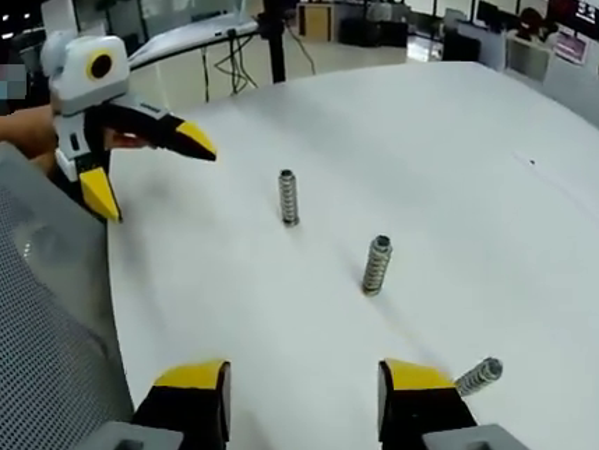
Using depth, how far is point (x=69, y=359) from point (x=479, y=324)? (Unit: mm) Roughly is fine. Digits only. 354
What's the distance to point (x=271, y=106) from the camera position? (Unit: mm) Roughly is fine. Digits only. 509
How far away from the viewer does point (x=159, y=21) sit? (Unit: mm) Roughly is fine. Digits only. 3602
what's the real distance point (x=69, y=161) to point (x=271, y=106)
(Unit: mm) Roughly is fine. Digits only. 391
